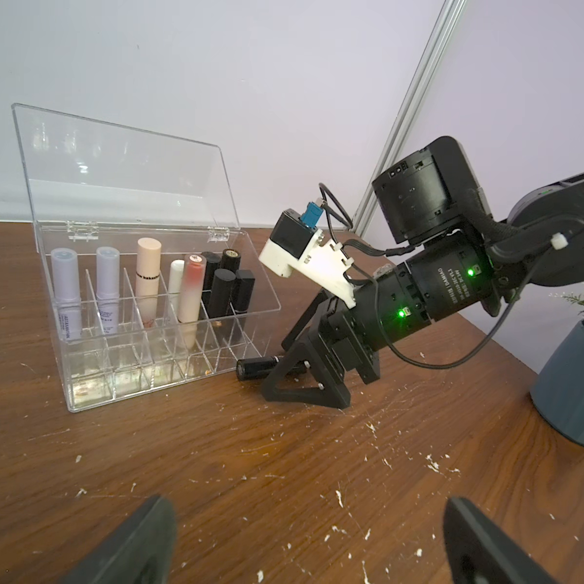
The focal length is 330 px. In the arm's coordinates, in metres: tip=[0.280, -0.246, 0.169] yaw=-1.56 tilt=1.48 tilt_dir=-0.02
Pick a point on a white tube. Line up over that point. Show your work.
White tube: at (65, 276)
Where the gripper would land: below the picture
Gap right in the picture ≈ -0.172 m
Gap up in the picture ≈ 0.181 m
Picture right, in the arm's axes = (cos(yaw), sin(yaw)) = (cos(-1.56), sin(-1.56)) = (0.011, -1.000)
Picture up, in the arm's axes = (-sin(yaw), cos(yaw)) = (1.000, 0.011)
Move = gap right * picture right + gap up * picture up = -0.172 * (0.011, -1.000) + 0.181 * (1.000, 0.011) = (0.179, 0.174) m
Goal = tip + move = (0.280, -0.246) + (0.179, 0.174) = (0.459, -0.072) m
Length of the move = sqrt(0.179^2 + 0.174^2) = 0.250 m
Lined up before moving (within 0.02 m)? 0.250 >= 0.02, so no
